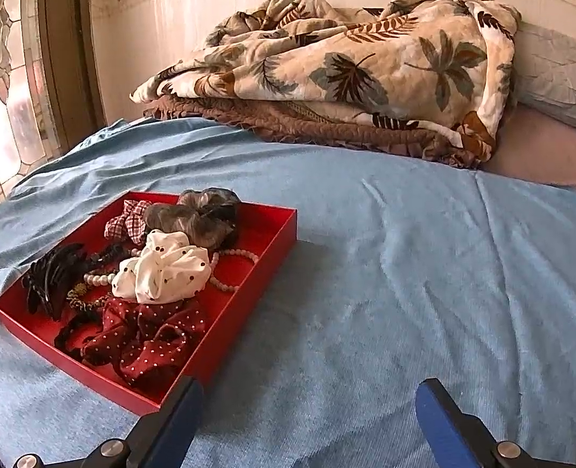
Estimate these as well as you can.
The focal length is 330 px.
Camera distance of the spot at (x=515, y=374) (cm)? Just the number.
19.0
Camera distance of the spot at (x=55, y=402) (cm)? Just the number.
17.9
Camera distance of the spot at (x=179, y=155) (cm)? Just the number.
60.9
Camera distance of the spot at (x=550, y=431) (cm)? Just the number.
14.1
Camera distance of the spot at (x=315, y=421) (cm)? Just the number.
17.5
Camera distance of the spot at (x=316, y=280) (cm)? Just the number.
29.5
